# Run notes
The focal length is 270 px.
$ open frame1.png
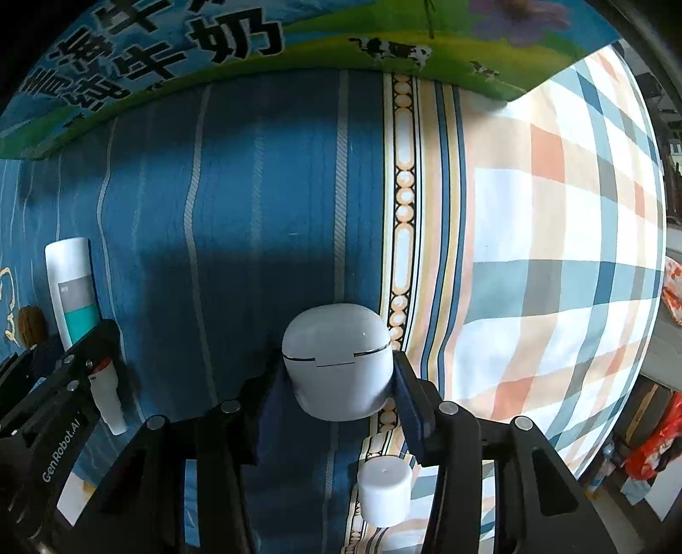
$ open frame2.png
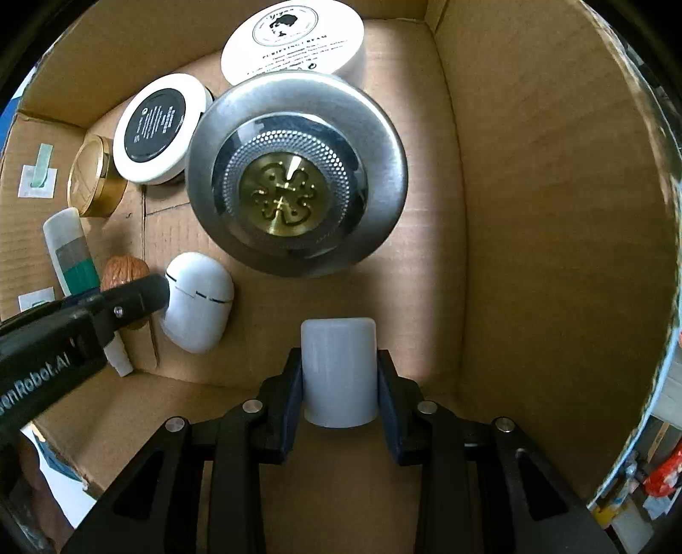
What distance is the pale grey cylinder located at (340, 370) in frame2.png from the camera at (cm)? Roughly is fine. 9 cm.
